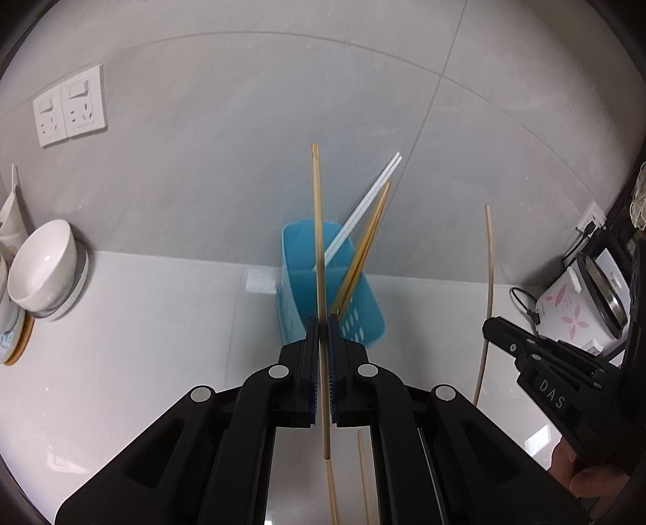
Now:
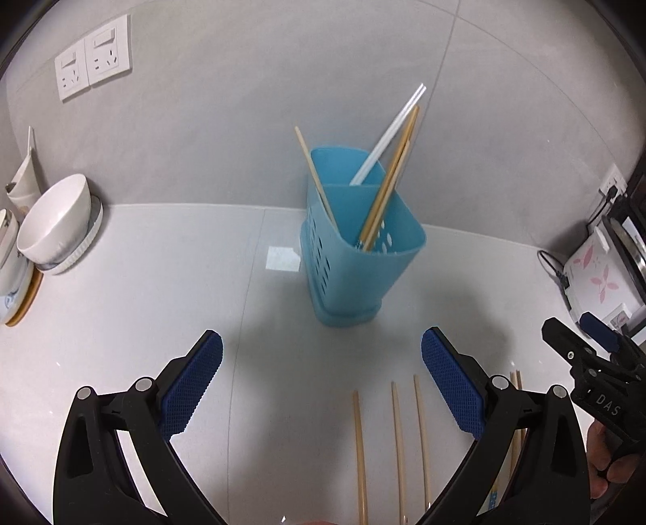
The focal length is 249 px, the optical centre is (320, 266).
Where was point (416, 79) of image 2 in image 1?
[392, 147]
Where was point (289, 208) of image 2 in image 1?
[266, 264]
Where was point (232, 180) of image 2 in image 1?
[211, 239]
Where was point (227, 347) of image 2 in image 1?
hidden
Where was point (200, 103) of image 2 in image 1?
[176, 167]
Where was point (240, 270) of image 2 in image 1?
[222, 330]
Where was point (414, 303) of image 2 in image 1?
[382, 357]
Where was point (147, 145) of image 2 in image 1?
[128, 201]
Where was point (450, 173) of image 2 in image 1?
[423, 230]
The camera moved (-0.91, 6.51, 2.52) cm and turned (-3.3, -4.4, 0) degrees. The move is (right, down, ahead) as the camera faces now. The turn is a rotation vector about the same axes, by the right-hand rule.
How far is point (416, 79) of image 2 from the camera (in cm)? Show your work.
In image 1: (392, 147)
Lens distortion: too large to triangulate
Estimated depth ≈ 21.5 cm
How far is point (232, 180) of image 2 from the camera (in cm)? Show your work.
In image 1: (211, 239)
Lens distortion: too large to triangulate
Estimated depth ≈ 33.7 cm
